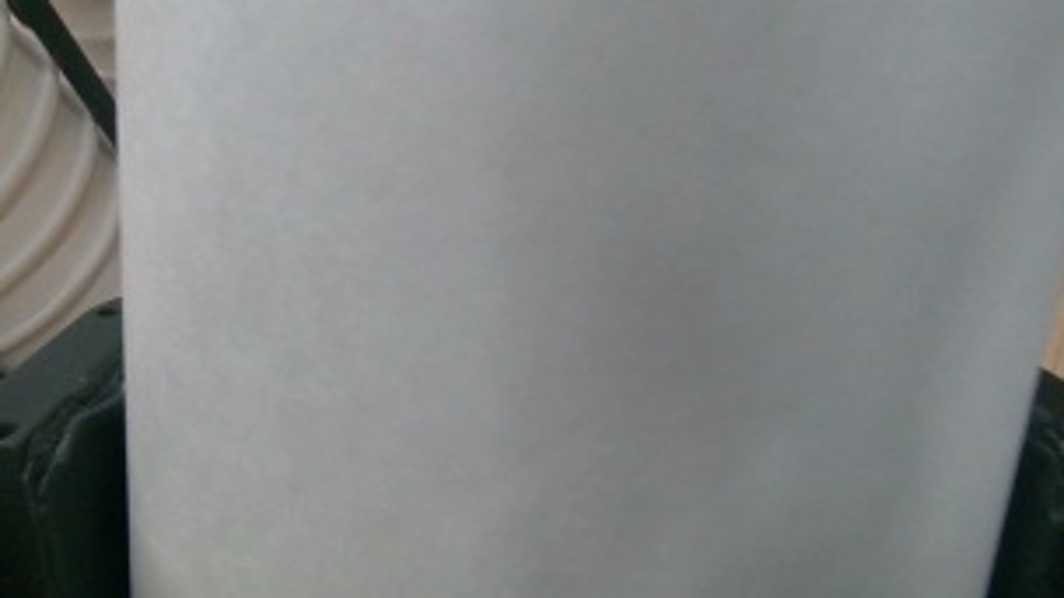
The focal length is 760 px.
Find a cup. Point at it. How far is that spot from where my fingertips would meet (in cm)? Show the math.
Where the fingertips would meet: at (526, 389), depth ≈ 11.4 cm
Cup: at (596, 323), depth ≈ 4.8 cm
Ahead = object depth − fingertip depth = 4.8 − 11.4 = -6.6 cm
Right of the fingertips ≈ -0.1 cm
Down from the fingertips ≈ -0.8 cm
Distance = √(ahead² + right² + down²) = √((-6.6)² + (-0.1)² + (-0.8)²) = 6.6 cm
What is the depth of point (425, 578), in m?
0.054
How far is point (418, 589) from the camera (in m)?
0.054
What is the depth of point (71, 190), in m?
0.173
